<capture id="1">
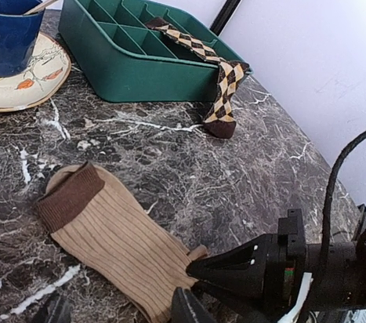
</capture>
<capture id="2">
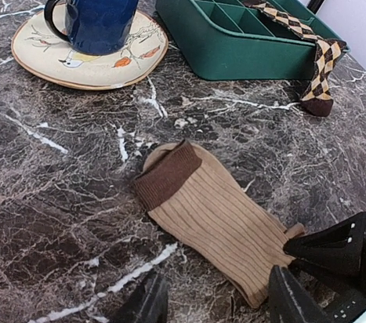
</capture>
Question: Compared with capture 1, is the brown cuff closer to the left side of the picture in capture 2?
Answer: no

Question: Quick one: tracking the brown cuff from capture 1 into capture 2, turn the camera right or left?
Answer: right

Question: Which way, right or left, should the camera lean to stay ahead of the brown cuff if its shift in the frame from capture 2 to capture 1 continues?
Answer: left

